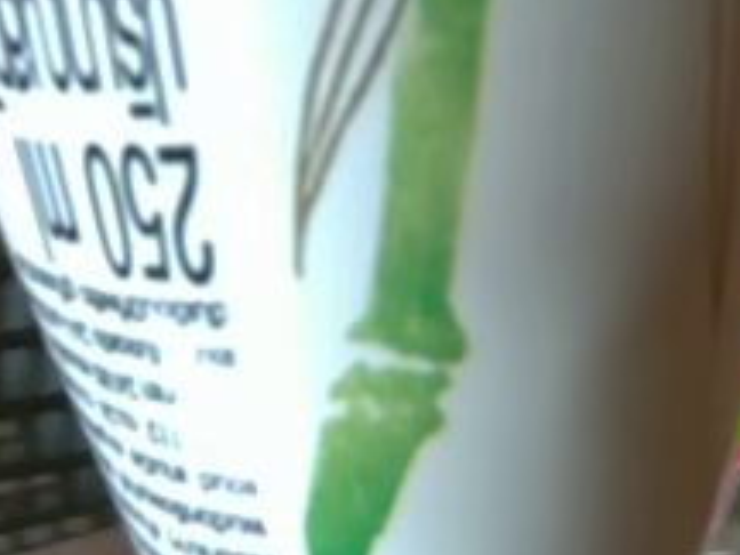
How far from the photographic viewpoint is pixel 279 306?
60mm

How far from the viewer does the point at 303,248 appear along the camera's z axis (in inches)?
2.32

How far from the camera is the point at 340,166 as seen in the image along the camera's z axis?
0.189 feet

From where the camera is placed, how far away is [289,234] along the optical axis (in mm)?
59

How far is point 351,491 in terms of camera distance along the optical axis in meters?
0.062

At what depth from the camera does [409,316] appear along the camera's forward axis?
6.0 cm
